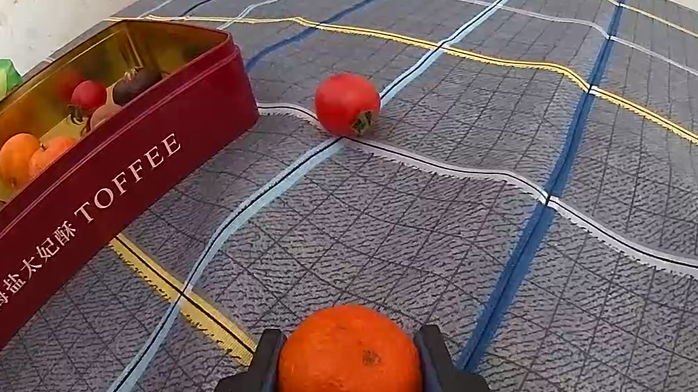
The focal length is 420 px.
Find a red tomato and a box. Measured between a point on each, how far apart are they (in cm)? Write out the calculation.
Red tomato: at (346, 102), depth: about 18.4 cm
Box: at (6, 282), depth: about 13.8 cm
Gap in the image plane: about 17.0 cm
Depth gap = 18.4 - 13.8 = 4.6 cm
Distance = sqrt(gap in the image plane^2 + depth gap^2) = sqrt(17.0^2 + 4.6^2) = 17.6 cm
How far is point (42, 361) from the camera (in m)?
0.138
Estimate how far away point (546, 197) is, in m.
0.156
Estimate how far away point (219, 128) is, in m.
0.202
